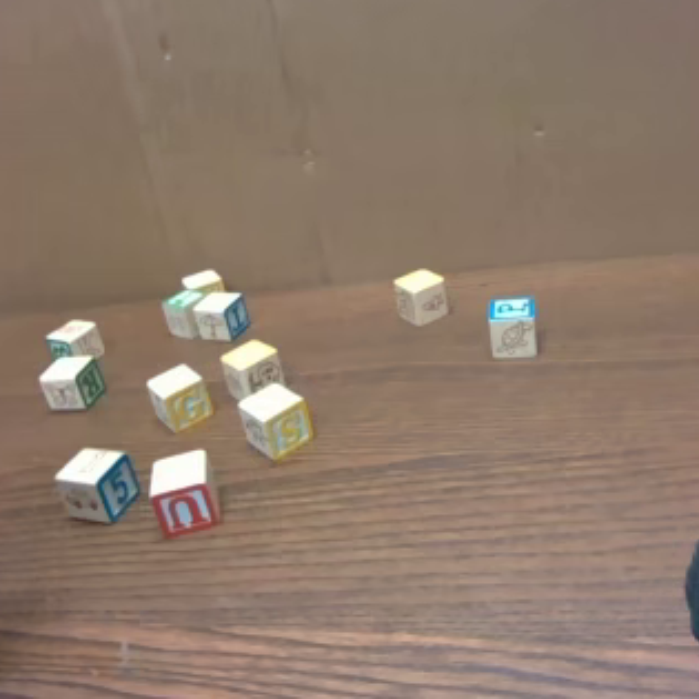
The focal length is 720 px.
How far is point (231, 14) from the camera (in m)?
0.57
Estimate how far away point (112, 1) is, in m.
0.59
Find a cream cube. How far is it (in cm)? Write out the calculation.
Location: (276, 409)
Opposite edges: (247, 438), (305, 405)
Size in the image = √((305 - 247)² + (438 - 405)²) = 67 px
Real size ≈ 4.1 cm
Depth = focal length × real size / size in the image = 720 × 4.1 / 67 = 44.1 cm
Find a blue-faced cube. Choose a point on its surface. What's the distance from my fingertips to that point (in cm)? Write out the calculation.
Where the fingertips would meet: at (344, 561), depth ≈ 9.5 cm
Blue-faced cube: at (513, 309), depth ≈ 48.4 cm
Forward = object depth - fingertip depth = 48.4 - 9.5 = 38.9 cm
Right of the fingertips ≈ 11.2 cm
Down from the fingertips ≈ -2.6 cm
Total distance = √(forward² + right² + down²) = √(38.9² + 11.2² + (-2.6)²) = 40.6 cm
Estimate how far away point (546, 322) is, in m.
0.52
